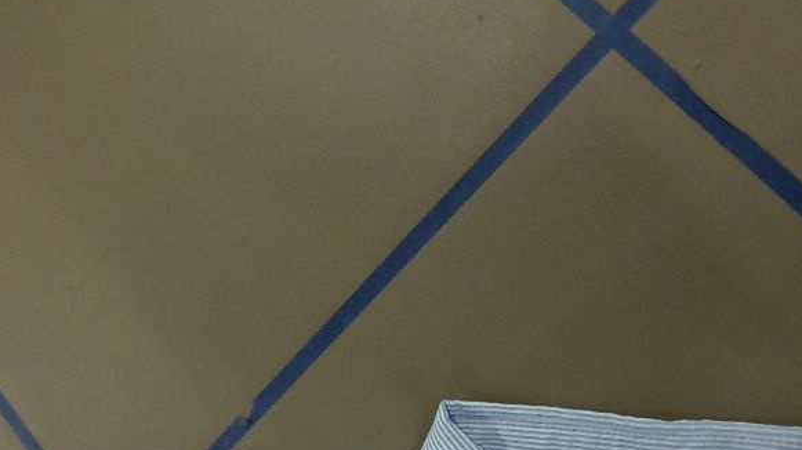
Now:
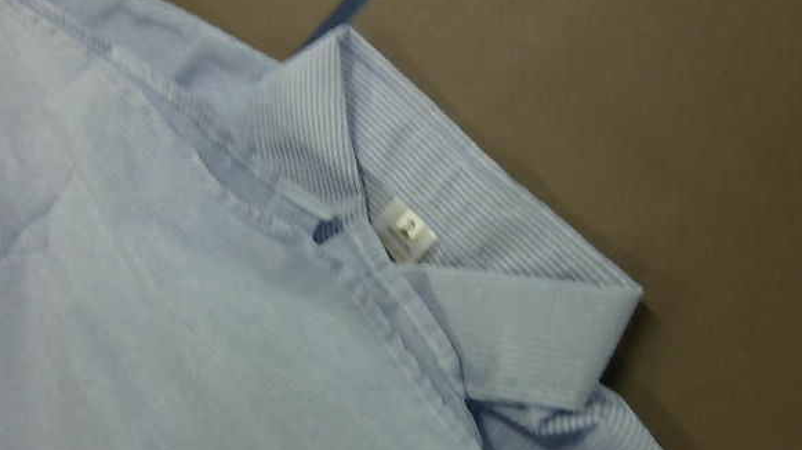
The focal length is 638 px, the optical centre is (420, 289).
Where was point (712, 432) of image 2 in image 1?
out of view
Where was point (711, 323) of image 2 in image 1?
out of view
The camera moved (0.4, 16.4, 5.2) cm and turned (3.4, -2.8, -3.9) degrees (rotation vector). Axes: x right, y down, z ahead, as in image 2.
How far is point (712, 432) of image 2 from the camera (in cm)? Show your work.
Match in image 1: out of view, so can't triangulate
Estimated depth ~ 21.3 cm
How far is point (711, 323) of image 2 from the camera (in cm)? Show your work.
Match in image 1: out of view, so can't triangulate
Estimated depth ~ 21.5 cm
